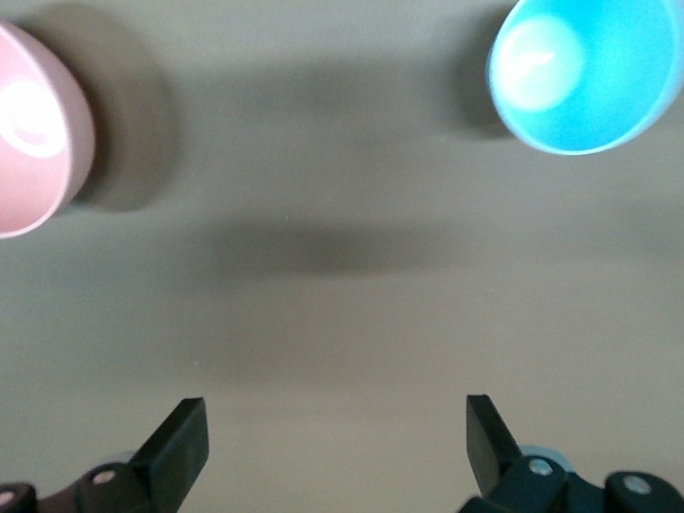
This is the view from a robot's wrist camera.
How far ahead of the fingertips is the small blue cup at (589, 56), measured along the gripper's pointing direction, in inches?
3.7 in
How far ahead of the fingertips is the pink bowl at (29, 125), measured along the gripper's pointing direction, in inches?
6.1 in
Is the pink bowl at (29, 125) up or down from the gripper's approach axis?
up
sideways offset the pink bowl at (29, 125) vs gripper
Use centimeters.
left: 22.1 cm
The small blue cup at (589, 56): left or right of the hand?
right
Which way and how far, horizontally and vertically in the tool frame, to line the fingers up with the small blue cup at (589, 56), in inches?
right: 5.3 in; up: 6.0 in
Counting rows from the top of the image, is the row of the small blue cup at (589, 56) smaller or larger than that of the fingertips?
smaller
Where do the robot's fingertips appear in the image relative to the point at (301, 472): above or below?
above
